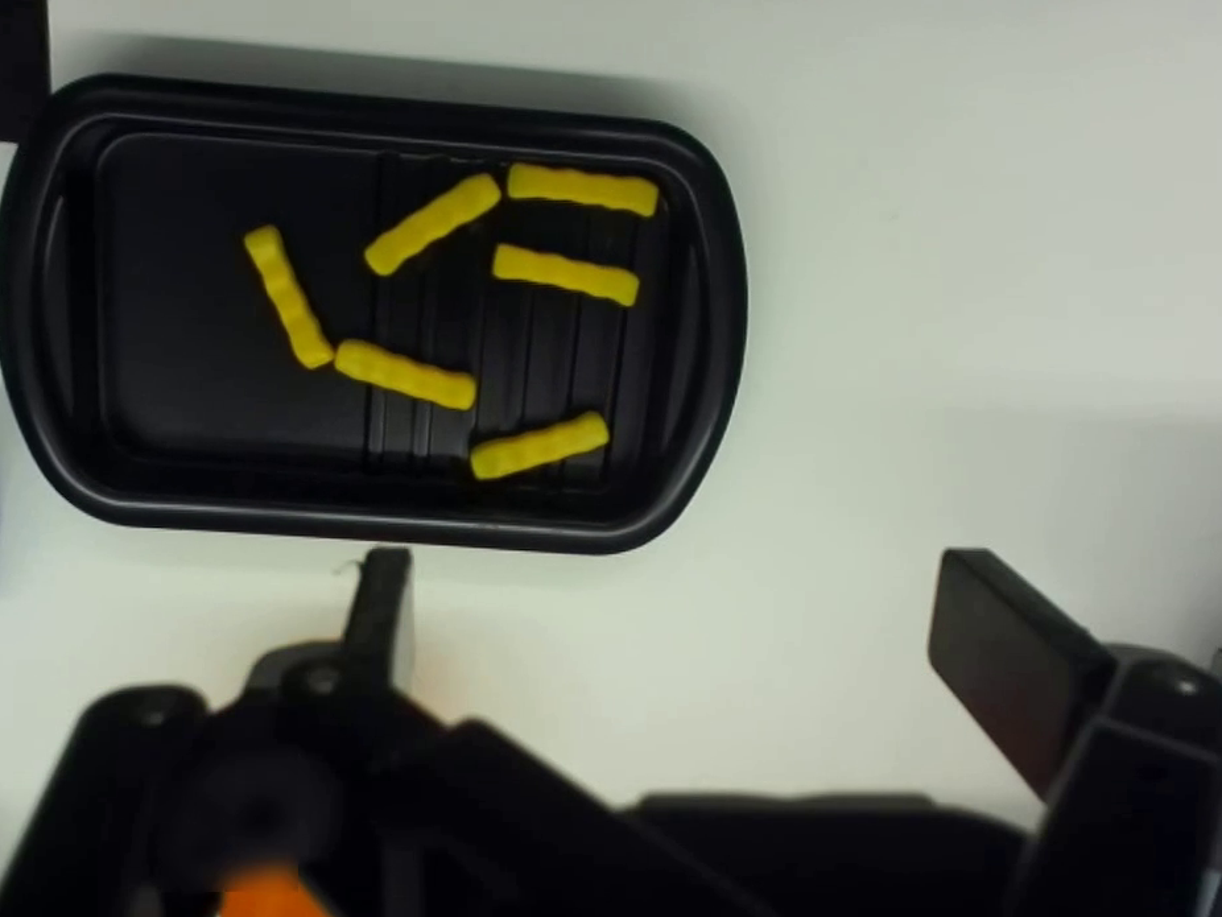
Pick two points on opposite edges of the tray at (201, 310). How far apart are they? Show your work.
Physical size ≈ 15.5 cm
Edge pixels: (348, 537), (385, 99)
Size in the image = sqrt((385 - 348)^2 + (537 - 99)^2) = 440 px
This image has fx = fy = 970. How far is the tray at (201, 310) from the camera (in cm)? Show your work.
Distance = focal length * physical size / size in the image = 970 * 15.5 / 440 = 34.2 cm
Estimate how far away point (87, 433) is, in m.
0.360
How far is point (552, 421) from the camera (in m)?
0.376
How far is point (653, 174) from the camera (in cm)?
34.4
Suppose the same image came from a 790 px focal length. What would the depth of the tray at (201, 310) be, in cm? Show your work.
Distance = focal length * physical size / size in the image = 790 * 15.5 / 440 = 27.8 cm
